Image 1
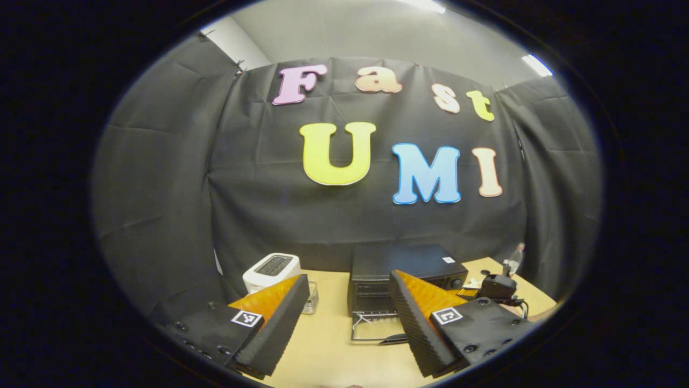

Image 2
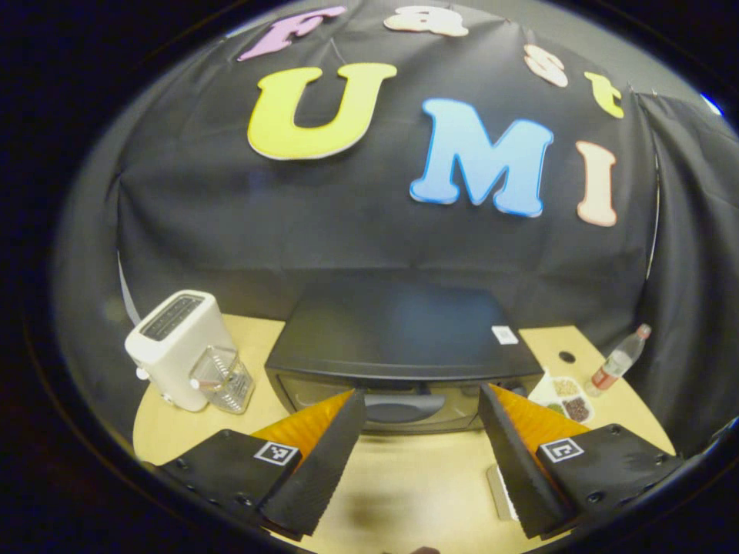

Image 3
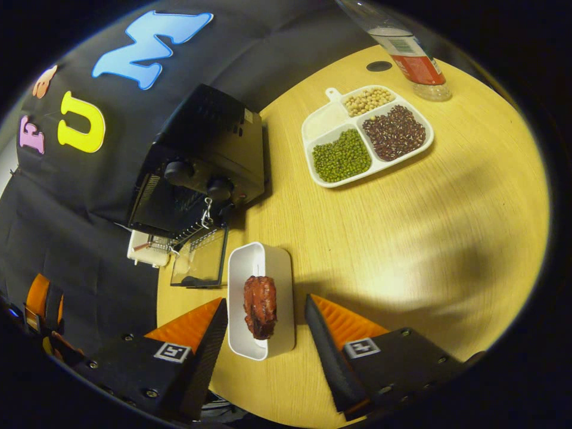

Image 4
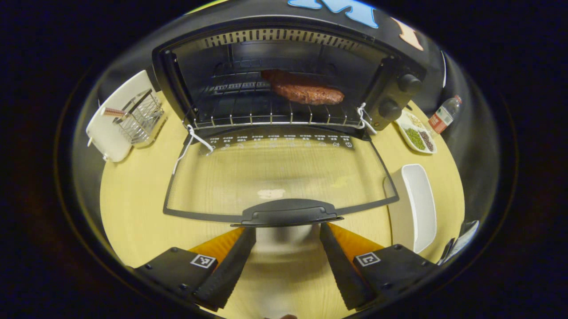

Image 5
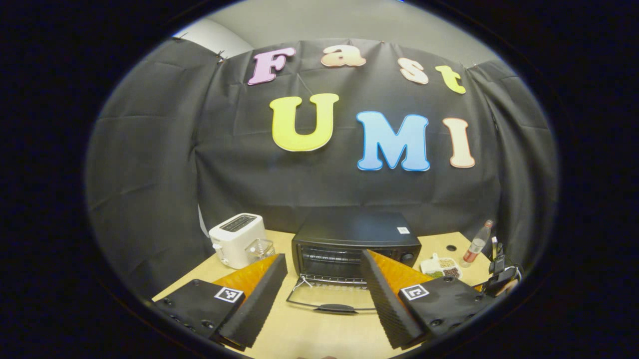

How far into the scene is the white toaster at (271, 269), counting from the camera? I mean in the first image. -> 46.4 cm
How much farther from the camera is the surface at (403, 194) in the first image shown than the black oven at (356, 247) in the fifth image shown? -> 38.9 cm
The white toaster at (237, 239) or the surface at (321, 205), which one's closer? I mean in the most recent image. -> The white toaster at (237, 239)
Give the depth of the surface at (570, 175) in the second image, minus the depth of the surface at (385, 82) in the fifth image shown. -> -13.8 cm
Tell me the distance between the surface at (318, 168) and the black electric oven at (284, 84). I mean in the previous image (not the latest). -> 13.5 cm
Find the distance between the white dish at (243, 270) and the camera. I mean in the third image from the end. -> 23.8 cm
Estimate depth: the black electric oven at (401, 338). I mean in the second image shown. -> 29.1 cm
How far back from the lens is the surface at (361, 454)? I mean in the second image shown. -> 27.2 cm
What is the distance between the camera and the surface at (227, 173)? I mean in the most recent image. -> 77.1 cm
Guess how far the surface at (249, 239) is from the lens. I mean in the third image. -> 29.7 cm
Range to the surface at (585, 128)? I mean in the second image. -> 38.2 cm
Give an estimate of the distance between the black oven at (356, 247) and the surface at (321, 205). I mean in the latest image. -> 40.7 cm
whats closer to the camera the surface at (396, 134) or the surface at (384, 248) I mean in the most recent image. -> The surface at (384, 248)
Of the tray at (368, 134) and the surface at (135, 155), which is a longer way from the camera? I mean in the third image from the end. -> The surface at (135, 155)
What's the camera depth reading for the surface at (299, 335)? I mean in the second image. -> 29.3 cm
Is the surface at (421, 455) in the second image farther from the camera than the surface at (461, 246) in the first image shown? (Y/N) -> N
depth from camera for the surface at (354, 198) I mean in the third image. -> 19.2 cm
